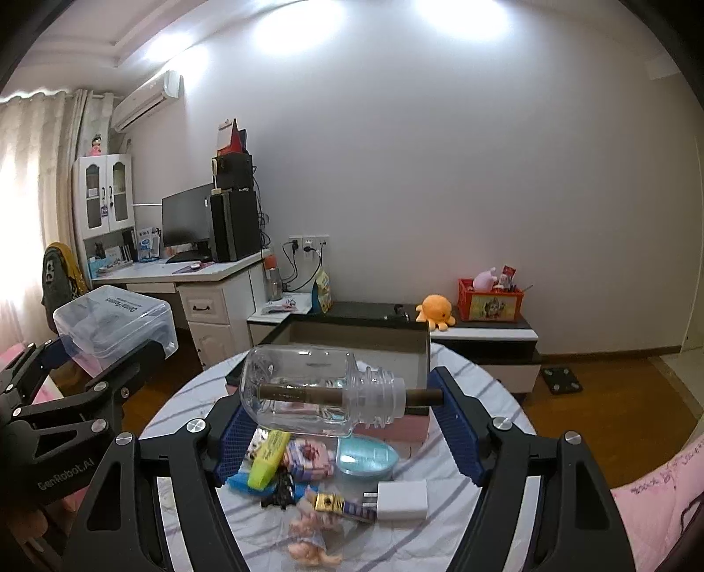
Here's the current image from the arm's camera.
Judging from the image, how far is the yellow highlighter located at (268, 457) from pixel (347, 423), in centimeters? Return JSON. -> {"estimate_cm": 21.7}
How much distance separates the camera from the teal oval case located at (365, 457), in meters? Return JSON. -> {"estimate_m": 0.252}
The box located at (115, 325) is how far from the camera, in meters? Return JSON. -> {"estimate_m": 0.100}
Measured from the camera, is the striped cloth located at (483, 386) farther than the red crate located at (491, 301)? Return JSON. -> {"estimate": false}
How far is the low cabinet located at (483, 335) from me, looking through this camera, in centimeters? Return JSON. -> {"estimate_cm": 111.6}
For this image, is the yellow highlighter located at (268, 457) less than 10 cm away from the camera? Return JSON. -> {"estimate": false}
